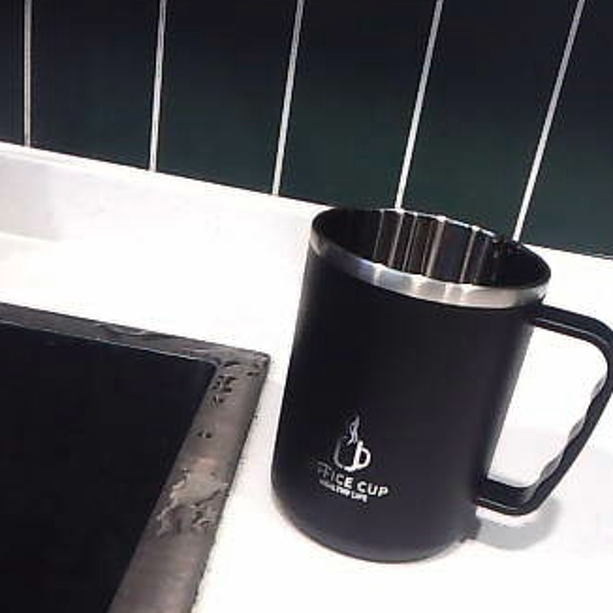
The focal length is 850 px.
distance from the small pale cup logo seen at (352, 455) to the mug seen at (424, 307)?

2.3 in.

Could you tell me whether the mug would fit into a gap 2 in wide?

No.

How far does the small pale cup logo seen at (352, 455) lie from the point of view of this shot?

11.5 in.

